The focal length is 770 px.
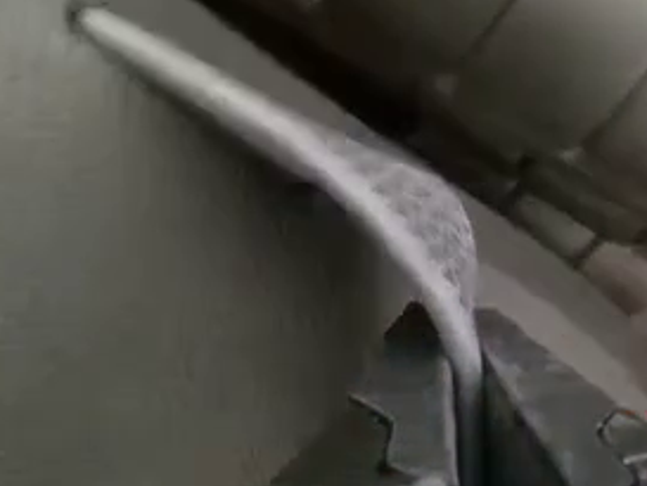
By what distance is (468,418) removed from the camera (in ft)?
0.283

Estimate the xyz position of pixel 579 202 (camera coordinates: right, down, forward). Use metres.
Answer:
(0.045, -0.007, 0.131)

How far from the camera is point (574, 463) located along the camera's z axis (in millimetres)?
64

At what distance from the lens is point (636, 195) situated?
0.120 metres

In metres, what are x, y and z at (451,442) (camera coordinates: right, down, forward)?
(0.012, 0.018, 0.069)

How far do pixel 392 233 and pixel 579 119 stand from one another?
4.5cm

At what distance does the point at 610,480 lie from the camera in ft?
0.198

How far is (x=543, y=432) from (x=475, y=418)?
0.018 metres

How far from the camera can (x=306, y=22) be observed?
135 mm

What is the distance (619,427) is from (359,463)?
0.080ft

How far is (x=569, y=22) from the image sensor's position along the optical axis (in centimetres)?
10.8

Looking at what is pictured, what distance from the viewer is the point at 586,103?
113 mm

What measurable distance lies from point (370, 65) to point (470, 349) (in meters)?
0.062

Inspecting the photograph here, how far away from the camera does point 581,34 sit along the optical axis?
0.108 meters

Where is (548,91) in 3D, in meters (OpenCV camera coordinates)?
(0.035, -0.023, 0.115)

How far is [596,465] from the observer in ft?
0.205
